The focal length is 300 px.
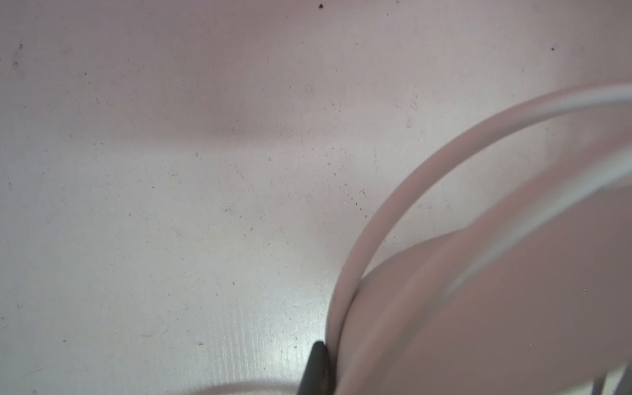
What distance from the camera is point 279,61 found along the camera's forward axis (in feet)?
0.54

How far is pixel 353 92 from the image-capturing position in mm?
169

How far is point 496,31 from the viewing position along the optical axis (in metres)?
0.17

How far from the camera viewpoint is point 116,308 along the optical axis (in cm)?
18.2

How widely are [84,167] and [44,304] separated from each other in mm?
77

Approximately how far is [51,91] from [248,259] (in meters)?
0.13

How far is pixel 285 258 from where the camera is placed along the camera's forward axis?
0.597ft

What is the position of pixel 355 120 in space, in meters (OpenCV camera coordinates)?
(0.023, -0.042, 0.172)

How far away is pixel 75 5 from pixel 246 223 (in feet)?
0.44

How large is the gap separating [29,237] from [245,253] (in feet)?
0.38

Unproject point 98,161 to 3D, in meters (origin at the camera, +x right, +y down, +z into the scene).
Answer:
(-0.117, -0.018, 0.169)

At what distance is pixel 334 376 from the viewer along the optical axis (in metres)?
0.08

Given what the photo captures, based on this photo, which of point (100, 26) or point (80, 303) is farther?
point (80, 303)

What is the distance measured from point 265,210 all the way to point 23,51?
5.63 inches

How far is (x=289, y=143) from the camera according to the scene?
0.565 feet

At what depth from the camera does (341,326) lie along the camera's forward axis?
0.09m

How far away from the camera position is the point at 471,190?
18.1 cm

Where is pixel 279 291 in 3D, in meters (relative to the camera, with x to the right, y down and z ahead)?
(-0.021, 0.053, 0.185)

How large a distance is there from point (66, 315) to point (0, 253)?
0.150 feet

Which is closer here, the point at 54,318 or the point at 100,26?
the point at 100,26
